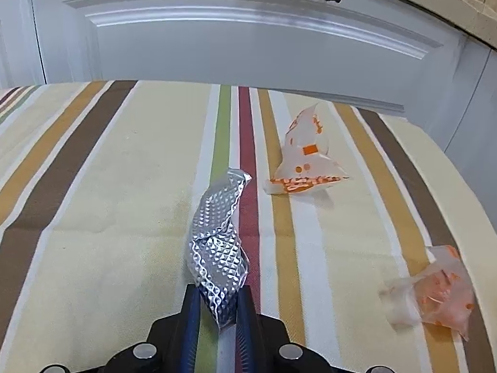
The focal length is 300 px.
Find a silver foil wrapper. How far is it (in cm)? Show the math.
Location: (218, 261)
Edge pixels: (188, 247), (242, 249)
Size in the image = √((242 - 188)² + (249 - 247)²) = 54 px
True size ≈ 2.5 cm
Depth = focal length · true size / size in the image = 300 · 2.5 / 54 = 13.9 cm
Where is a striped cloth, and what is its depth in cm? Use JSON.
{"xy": [14, 237], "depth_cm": 15.5}
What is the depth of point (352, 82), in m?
0.46
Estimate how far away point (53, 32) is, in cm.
32.2
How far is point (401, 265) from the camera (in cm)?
16.1
